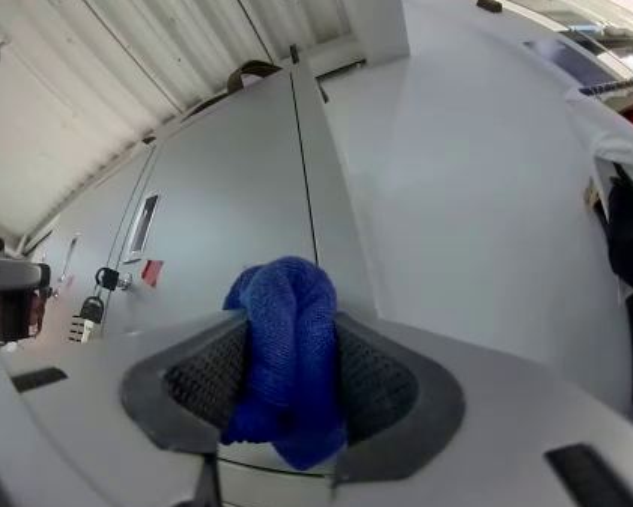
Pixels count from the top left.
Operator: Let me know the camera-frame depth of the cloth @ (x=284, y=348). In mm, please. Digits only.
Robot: 91
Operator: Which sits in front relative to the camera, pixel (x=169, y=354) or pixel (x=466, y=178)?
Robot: pixel (x=169, y=354)
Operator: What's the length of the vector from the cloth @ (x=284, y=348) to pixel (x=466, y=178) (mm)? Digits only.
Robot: 724
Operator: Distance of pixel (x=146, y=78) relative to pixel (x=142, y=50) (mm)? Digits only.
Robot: 194
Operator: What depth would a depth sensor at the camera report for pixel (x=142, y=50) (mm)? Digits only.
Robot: 758
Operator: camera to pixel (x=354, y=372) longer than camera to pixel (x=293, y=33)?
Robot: Nope
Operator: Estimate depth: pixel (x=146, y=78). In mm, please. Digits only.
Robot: 926
